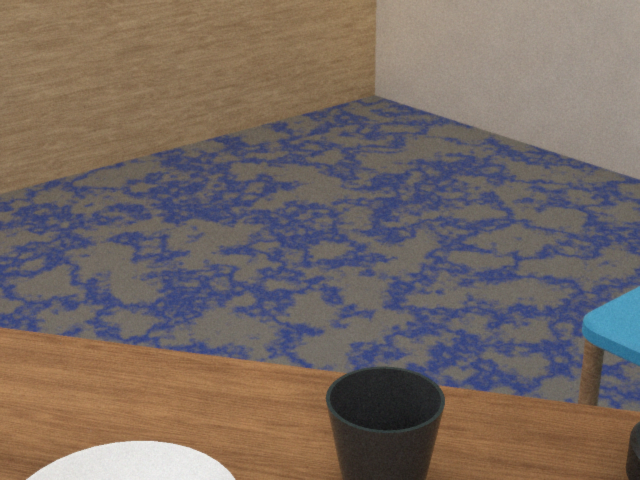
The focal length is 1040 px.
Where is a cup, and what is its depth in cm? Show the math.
Position in the image: (384, 410)
Edge pixels: (331, 423), (439, 423)
Apparent span = 439 - 331 = 108 px
Real span ≈ 7.6 cm
Distance from the camera = focal length × real span / apparent span = 1040 × 7.6 / 108 = 73.2 cm
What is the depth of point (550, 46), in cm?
332.8
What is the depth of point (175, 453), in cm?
76.4
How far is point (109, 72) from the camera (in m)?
3.252
